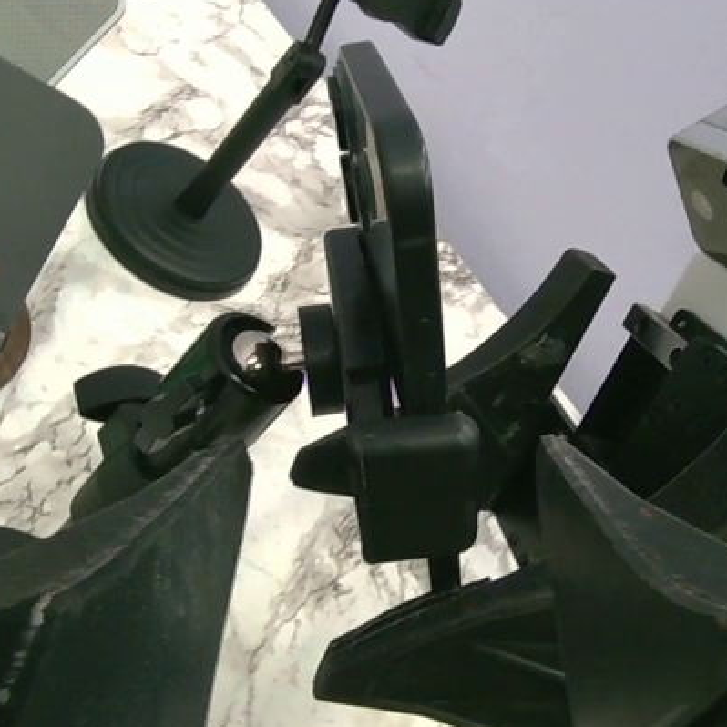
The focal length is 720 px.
Relative distance to fingertips: is the phone or the clamp block closer?
clamp block

